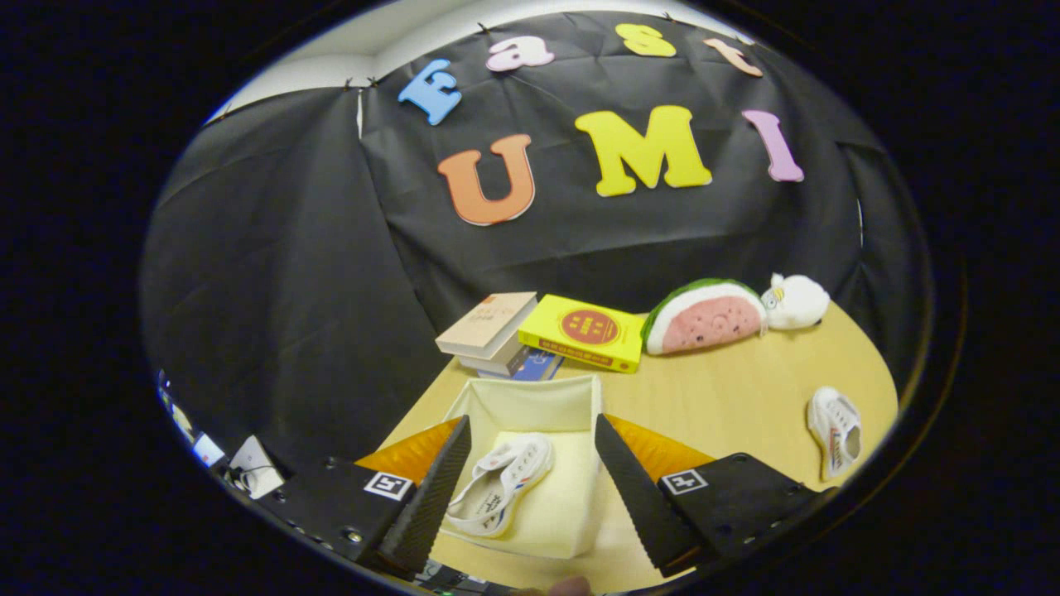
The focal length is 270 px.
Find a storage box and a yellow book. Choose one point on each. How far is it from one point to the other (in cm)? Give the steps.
Storage box: pixel (534, 397), depth: about 34.5 cm
Yellow book: pixel (584, 331), depth: about 56.7 cm
Difference in the image plane: about 13.0 cm
Depth difference = 56.7 - 34.5 = 22.2 cm
Straight-line distance = sqrt(difference in the image plane^2 + depth difference^2) = sqrt(13.0^2 + 22.2^2) = 25.7 cm
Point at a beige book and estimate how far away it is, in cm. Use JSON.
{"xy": [489, 323], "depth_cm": 64.4}
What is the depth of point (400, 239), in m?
0.878
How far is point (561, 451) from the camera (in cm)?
35.9
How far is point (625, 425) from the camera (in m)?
0.122
